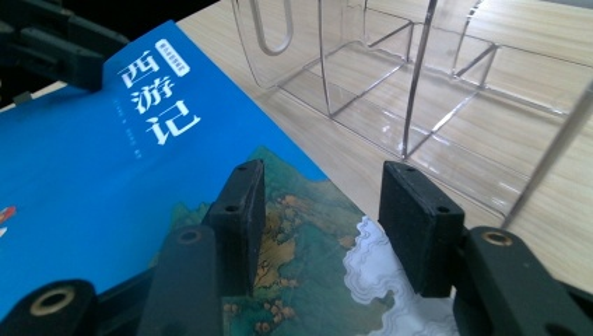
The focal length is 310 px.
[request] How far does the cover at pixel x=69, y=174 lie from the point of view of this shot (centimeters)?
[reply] 15.0 centimeters
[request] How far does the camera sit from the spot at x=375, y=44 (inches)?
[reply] 13.7 inches
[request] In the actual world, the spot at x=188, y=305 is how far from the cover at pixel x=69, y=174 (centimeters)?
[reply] 14.3 centimeters
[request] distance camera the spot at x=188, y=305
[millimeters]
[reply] 46 millimeters
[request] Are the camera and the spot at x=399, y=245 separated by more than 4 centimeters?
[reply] yes
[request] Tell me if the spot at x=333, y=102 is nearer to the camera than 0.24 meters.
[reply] no
